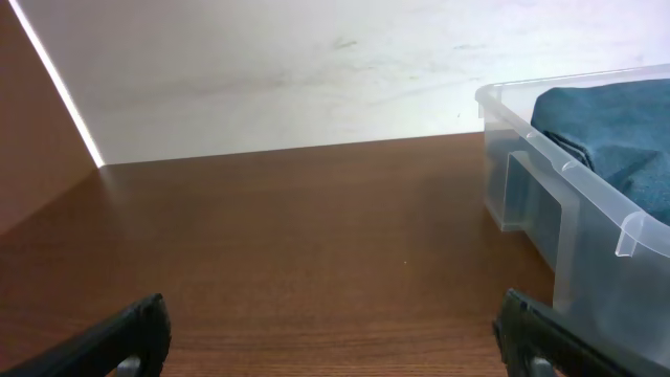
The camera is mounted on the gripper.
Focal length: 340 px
If you measured straight from point 645,201 to point 186,296 with a ruler, what would you get?
A: 1.184 meters
B: 0.557 meters
C: 0.382 meters
D: 0.812 meters
Answer:
C
Order point 475,245 and point 645,201 by distance to the camera: which is closest?
A: point 645,201
B: point 475,245
Answer:
A
How far away does point 109,120 sit from the point where this was shot?
A: 0.224 meters
B: 1.086 meters
C: 0.379 meters
D: 0.642 meters
Answer:
D
Which is closer: point 274,75, point 71,254?
A: point 71,254
B: point 274,75
Answer:
A
Say the depth of point 186,296.
A: 0.349 meters
B: 0.217 meters
Answer:
A
